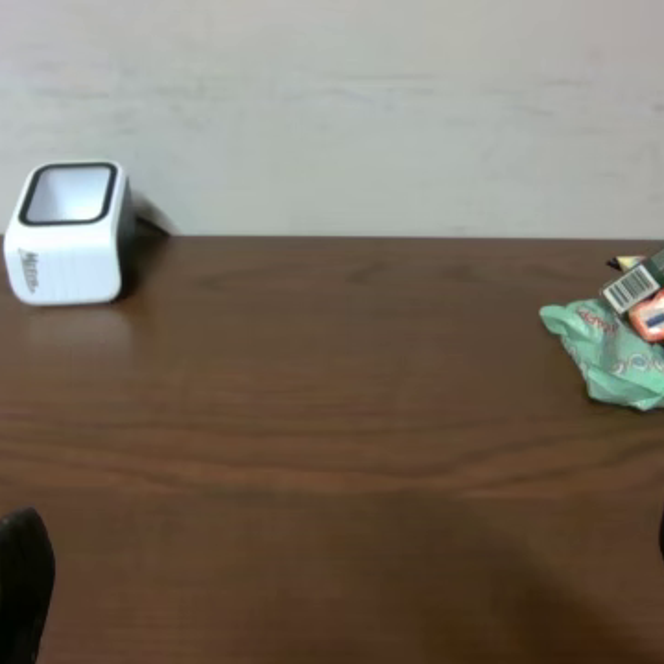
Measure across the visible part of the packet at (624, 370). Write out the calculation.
Real span ~ 4.6 cm
Endpoints: (601, 400), (645, 343)
Span in the image = sqrt((645 - 601)**2 + (400 - 343)**2) = 72 px
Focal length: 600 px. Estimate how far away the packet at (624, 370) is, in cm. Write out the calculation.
Depth = focal length * real span / span in the image = 600 * 4.6 / 72 = 38.3 cm
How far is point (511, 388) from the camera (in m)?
0.400
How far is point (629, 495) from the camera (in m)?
0.320
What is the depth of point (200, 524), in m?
0.303
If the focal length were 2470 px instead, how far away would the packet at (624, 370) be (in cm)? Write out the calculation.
Depth = focal length * real span / span in the image = 2470 * 4.6 / 72 = 157.8 cm
